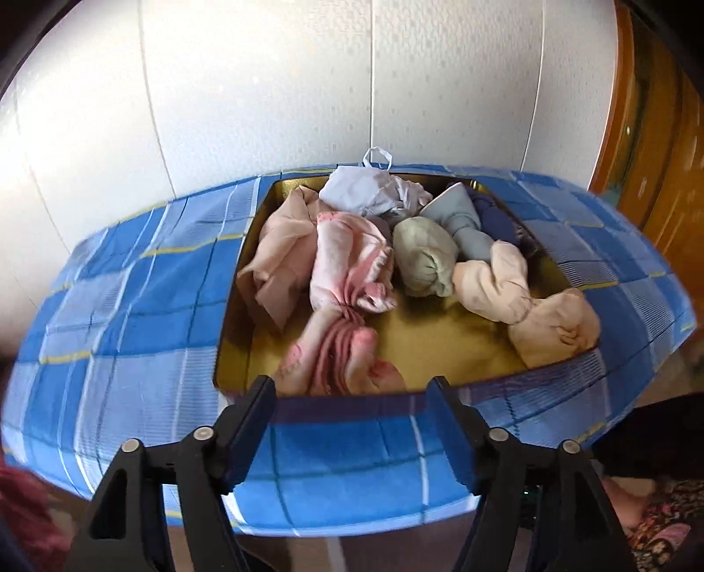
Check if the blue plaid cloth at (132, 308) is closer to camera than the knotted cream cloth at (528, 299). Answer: Nope
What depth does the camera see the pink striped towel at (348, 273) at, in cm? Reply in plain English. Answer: Seen from the camera, the pink striped towel at (348, 273) lies at a depth of 21.4 cm.
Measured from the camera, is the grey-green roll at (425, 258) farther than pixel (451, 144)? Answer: Nope
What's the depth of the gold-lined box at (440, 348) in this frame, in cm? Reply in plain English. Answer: The picture puts the gold-lined box at (440, 348) at a depth of 22.2 cm.
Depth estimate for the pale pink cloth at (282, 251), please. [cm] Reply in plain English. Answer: Relative to the camera, the pale pink cloth at (282, 251) sits at a depth of 22.6 cm.
